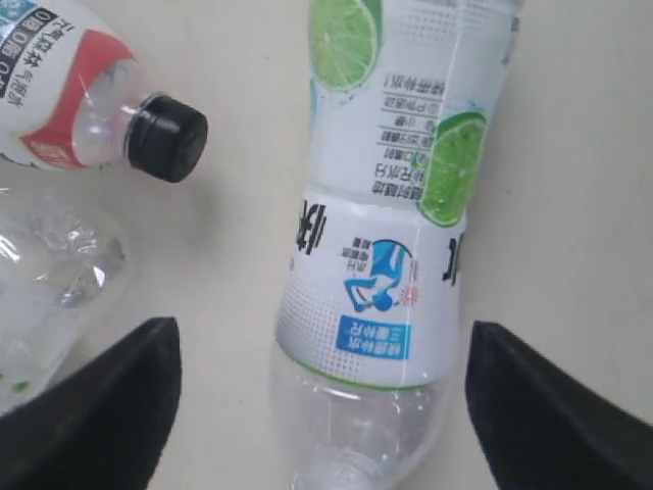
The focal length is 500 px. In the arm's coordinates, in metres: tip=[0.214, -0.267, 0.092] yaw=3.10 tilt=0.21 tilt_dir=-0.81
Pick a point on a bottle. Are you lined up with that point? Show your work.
Bottle: at (393, 203)
Where the gripper would land: (350, 292)
Gap right in the image ≈ 0.013 m
Gap up in the image ≈ 0.030 m
Image right, in the arm's axes = (cos(yaw), sin(yaw)) = (cos(3.10), sin(3.10)) = (-0.999, 0.042)
Image up, in the arm's axes = (-sin(yaw), cos(yaw)) = (-0.042, -0.999)
Move = gap right × image right + gap up × image up = 0.013 × (-0.999, 0.042) + 0.030 × (-0.042, -0.999) = (-0.014, -0.029) m
Target = tip + move = (0.214, -0.267) + (-0.014, -0.029) = (0.200, -0.296) m
Length of the move = √((-0.014)² + (-0.029)²) = 0.032 m
Lined up (within 0.02 m)? 0.032 ≥ 0.02, so no
